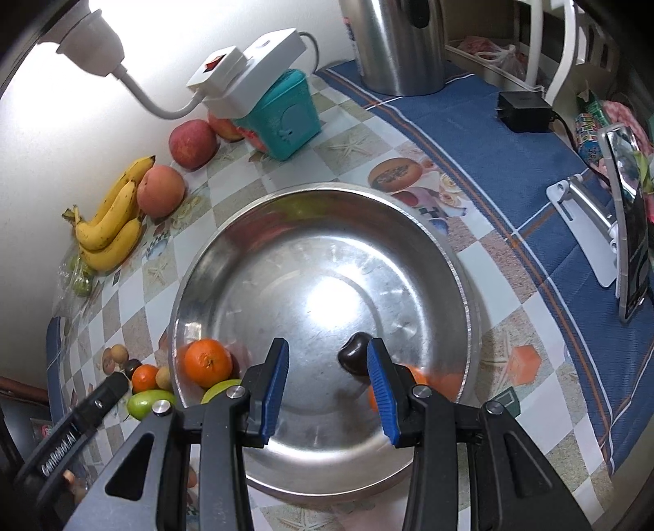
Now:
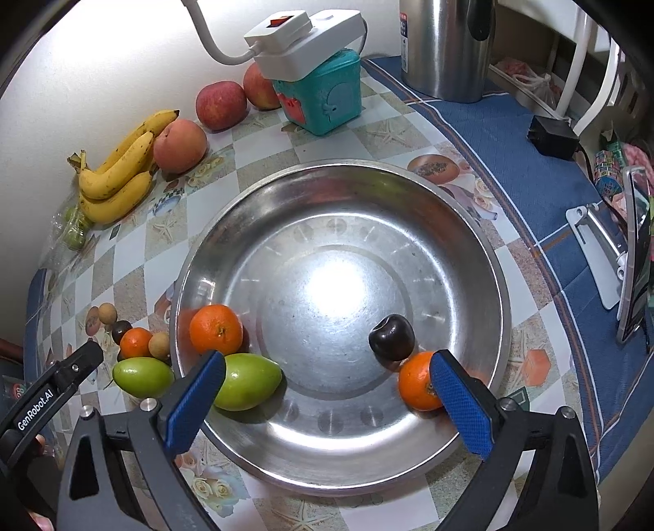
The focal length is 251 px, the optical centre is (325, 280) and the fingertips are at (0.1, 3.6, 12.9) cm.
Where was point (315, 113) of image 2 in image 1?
[273, 141]
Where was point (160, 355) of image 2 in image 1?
[167, 387]
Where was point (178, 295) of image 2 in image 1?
[172, 334]
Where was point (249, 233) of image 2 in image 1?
[226, 269]
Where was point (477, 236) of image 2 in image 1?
[435, 239]
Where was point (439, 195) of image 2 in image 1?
[392, 204]
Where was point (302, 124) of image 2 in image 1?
[266, 152]
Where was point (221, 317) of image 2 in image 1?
[208, 351]
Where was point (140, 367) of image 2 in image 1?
[150, 398]
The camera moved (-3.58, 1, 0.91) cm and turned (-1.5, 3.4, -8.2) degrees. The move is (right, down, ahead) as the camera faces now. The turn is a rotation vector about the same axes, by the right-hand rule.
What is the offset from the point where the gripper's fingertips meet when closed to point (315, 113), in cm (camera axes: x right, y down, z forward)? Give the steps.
Same point in image 1: (273, 141)
Lens distortion: too large to triangulate
Estimated depth ≈ 21.0 cm
Right of the camera ≈ -1.0 cm
Down from the camera ≈ -16.7 cm
From the fingertips = (right, down, depth) − fingertips = (-1.0, -16.7, 21.0) − (0.1, 3.6, 12.9) = (-1.1, -20.3, 8.1) cm
Between the fingers? no
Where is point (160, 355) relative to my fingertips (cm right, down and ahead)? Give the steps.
Same point in image 1: (167, 387)
Lens distortion: too large to triangulate
Estimated depth ≈ 17.2 cm
Right of the camera ≈ -13.9 cm
Down from the camera ≈ 6.3 cm
From the fingertips = (right, down, depth) − fingertips = (-13.9, 6.3, 17.2) − (0.1, 3.6, 12.9) = (-14.0, 2.7, 4.3) cm
Between the fingers? no
